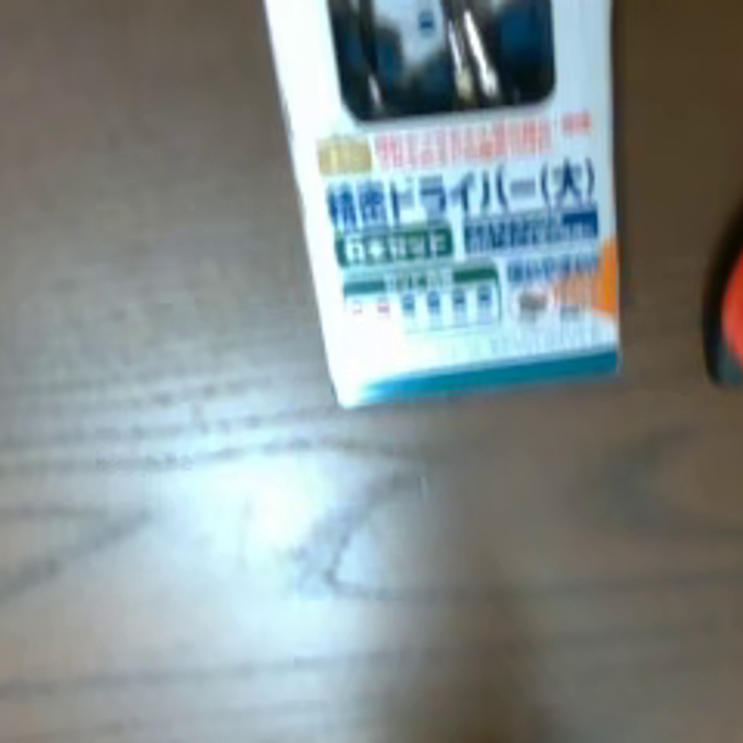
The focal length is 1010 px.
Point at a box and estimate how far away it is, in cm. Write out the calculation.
Position in the image: (428, 159)
Endpoints: (291, 158), (610, 151)
Span in pixels = √((610 − 291)² + (158 − 151)²) = 319 px
Real span ≈ 7.4 cm
Depth = focal length × real span ÷ span in pixels = 1010 × 7.4 ÷ 319 = 23.4 cm
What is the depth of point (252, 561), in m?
0.31
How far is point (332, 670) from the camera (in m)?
0.33
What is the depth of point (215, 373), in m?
0.28
